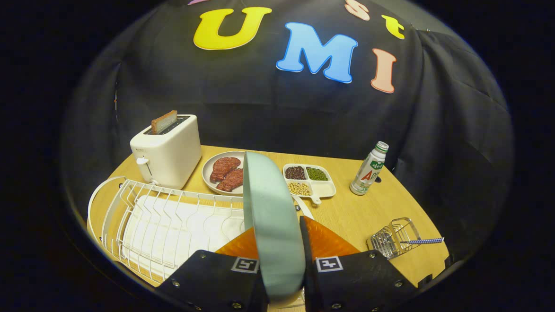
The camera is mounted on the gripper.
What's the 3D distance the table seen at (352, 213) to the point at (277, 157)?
34 cm
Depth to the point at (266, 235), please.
7 cm
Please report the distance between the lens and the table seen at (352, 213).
37 cm
